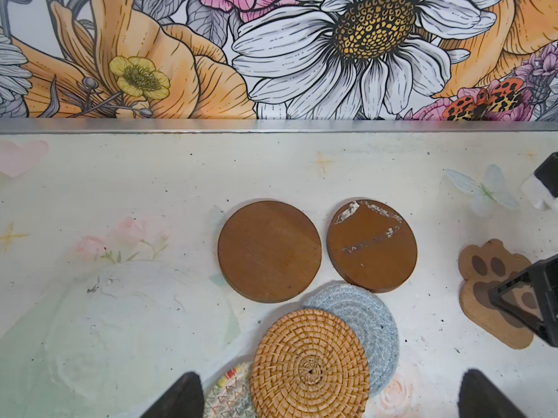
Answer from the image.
Give me the range from the camera to the surface at 14,104. Give it in m. Leave out the unit.
0.438

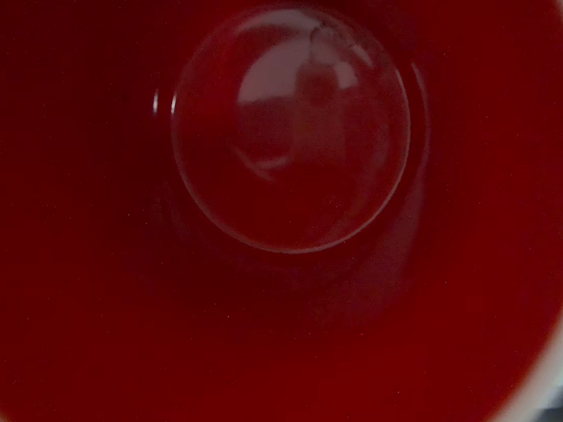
Give me the range from the camera to the surface at 434,415. Give it in m. Leave out the unit.
0.044

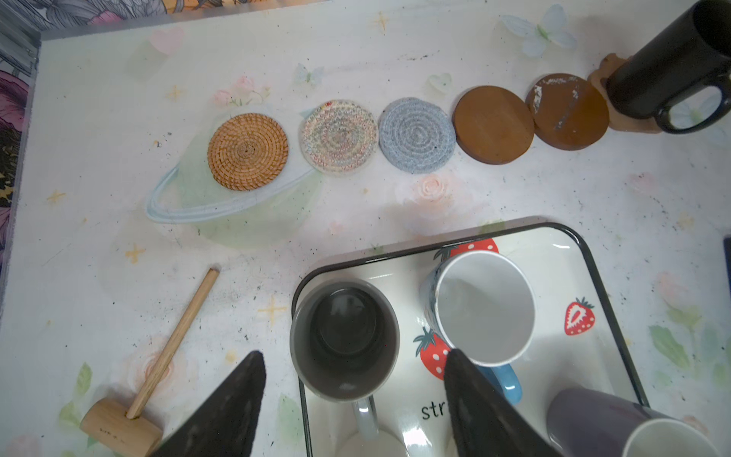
Give me the range from the camera to the surface at 381,298. Give it in m. Leave out the unit.
0.195

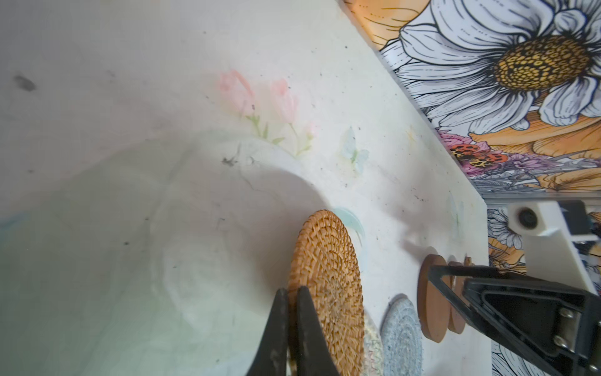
Give me the range from the camera to the surface at 105,194. Give it in m. Leave out the unit.
0.090

